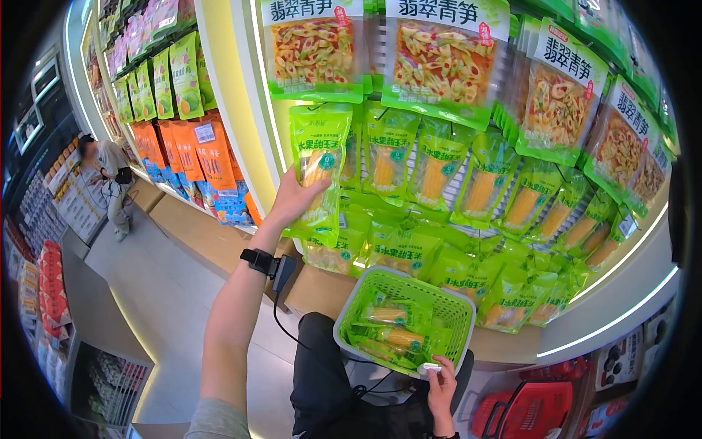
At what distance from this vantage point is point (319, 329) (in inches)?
23.58

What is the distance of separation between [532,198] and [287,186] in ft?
1.825

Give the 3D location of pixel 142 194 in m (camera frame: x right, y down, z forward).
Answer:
(-1.584, -0.128, 1.208)

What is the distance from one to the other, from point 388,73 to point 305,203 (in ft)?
0.880

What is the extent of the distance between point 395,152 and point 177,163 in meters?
0.838

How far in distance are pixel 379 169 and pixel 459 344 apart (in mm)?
565

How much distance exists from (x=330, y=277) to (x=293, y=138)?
0.627 m

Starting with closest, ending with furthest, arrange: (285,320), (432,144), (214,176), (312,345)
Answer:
(432,144), (312,345), (214,176), (285,320)

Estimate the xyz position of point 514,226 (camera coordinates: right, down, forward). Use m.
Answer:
(0.447, 0.039, 0.473)

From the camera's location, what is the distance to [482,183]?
441 millimetres

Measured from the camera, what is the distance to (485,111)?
29.0 centimetres

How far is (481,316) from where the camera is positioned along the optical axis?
601mm

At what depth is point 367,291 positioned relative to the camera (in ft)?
2.430

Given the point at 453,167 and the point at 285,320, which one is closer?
the point at 453,167

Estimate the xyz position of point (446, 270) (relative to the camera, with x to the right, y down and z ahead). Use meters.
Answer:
(0.294, 0.172, 0.593)

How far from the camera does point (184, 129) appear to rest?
0.575m

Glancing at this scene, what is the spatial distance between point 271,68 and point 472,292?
32.06 inches

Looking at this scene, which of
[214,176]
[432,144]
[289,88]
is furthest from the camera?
[214,176]

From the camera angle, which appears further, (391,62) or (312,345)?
(312,345)

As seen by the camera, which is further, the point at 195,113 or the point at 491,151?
the point at 195,113

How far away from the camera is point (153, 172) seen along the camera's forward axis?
96.2 centimetres

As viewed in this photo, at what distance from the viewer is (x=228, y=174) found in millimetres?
633

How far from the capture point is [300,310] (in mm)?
836
